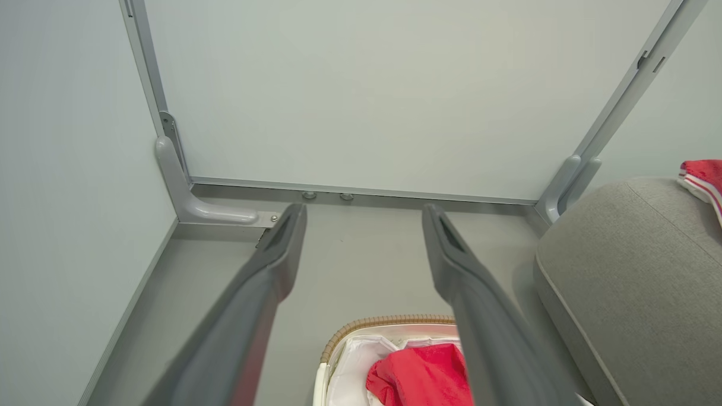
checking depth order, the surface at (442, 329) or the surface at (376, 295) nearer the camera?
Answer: Going with the surface at (442, 329).
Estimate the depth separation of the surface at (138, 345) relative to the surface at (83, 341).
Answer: 131 mm behind.
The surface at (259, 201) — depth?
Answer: 760 mm or so.
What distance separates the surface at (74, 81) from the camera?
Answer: Around 288 mm.
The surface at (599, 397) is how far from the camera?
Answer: The camera is 457 mm from the surface at (599, 397).
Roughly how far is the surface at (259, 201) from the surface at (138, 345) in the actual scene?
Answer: roughly 397 mm
